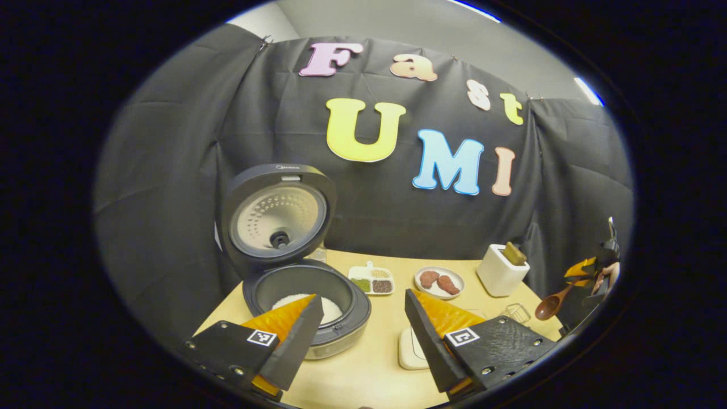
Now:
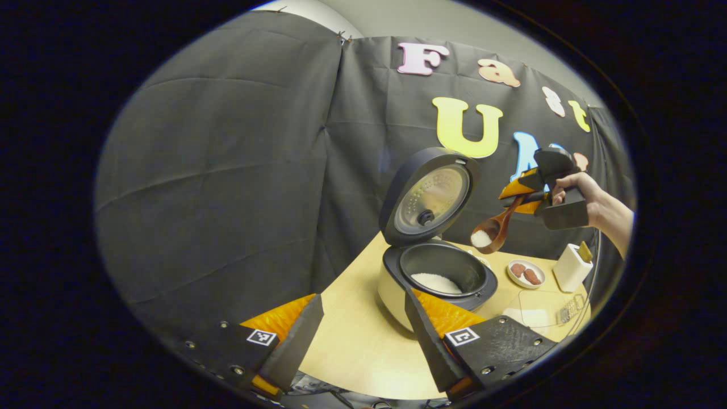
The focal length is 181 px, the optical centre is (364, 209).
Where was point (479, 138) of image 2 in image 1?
[374, 140]
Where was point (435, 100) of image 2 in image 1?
[329, 102]
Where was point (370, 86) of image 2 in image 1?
[266, 92]
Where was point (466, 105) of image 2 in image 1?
[363, 105]
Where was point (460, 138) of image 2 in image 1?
[351, 142]
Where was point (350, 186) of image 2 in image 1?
hidden
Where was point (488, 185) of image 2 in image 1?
[385, 190]
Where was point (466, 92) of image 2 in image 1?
[368, 90]
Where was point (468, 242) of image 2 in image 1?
[372, 251]
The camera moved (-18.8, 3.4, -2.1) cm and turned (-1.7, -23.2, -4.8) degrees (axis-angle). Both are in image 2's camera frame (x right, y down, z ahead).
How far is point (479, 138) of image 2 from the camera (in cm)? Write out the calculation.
Same point in image 1: (374, 140)
Lens distortion: too large to triangulate
Depth ~ 68.2 cm
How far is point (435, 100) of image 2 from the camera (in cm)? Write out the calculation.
Same point in image 1: (329, 102)
Lens distortion: too large to triangulate
Depth ~ 69.7 cm
